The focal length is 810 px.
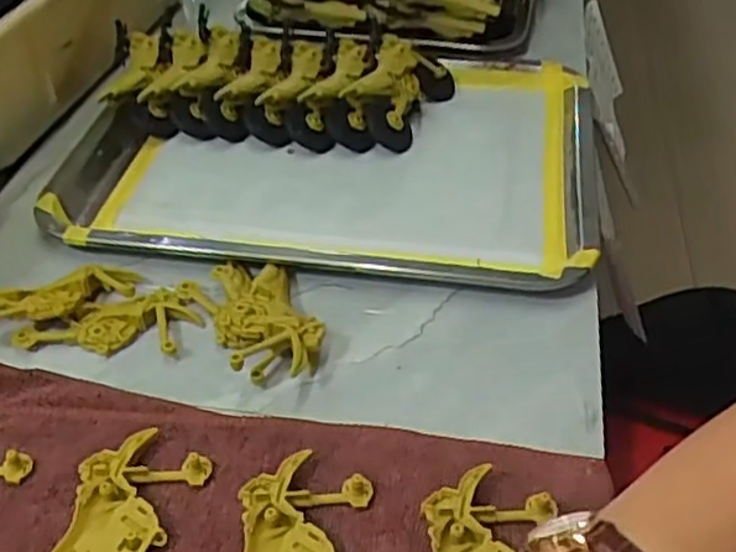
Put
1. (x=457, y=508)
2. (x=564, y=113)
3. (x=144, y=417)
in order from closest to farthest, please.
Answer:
(x=457, y=508) → (x=144, y=417) → (x=564, y=113)

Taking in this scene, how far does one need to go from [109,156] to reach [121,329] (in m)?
0.17

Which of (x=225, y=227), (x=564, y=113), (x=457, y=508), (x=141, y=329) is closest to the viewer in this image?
(x=457, y=508)

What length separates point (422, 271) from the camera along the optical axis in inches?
18.21

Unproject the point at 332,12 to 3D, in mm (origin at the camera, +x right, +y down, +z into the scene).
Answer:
(-29, -211, 653)

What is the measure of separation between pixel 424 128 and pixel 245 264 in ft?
0.63

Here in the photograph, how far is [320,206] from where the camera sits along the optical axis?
1.745 feet

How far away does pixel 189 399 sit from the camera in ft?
1.36

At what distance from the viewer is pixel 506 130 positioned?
619 millimetres

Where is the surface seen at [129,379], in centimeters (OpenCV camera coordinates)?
(-12.6, 5.5, 42.3)

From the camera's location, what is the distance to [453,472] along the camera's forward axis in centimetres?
37.2

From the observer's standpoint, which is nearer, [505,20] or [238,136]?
[238,136]

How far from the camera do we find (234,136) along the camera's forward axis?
1.860ft

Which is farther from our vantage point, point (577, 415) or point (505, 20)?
point (505, 20)

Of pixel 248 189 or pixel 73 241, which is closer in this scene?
pixel 73 241

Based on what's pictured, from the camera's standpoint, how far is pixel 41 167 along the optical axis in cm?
55.8

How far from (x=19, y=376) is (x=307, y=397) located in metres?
0.15

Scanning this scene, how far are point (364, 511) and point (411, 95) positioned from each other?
0.33 metres

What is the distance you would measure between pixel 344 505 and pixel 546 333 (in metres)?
0.16

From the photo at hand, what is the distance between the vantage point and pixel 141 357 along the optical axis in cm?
43.2

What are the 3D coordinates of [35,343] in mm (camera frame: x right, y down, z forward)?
(-182, 37, 437)

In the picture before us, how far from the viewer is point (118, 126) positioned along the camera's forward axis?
56.7 cm

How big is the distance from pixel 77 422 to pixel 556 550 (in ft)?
0.79
